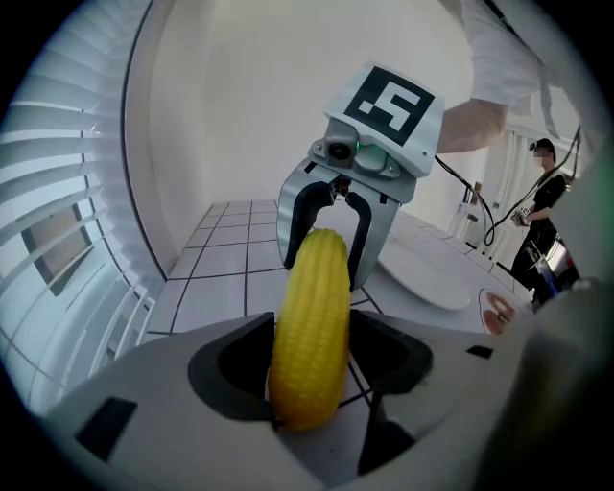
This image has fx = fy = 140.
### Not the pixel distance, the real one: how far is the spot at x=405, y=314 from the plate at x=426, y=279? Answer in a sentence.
The direct distance between the spot at x=405, y=314 and the plate at x=426, y=279 works out to 8.0 cm.

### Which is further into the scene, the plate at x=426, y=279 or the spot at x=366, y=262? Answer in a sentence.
Of the plate at x=426, y=279 and the spot at x=366, y=262, the camera is farther from the plate at x=426, y=279.

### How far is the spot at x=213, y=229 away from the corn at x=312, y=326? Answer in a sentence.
The direct distance between the spot at x=213, y=229 and the corn at x=312, y=326 works out to 25.5 cm.

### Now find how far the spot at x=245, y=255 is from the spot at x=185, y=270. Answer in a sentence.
The spot at x=185, y=270 and the spot at x=245, y=255 are 7.8 cm apart.

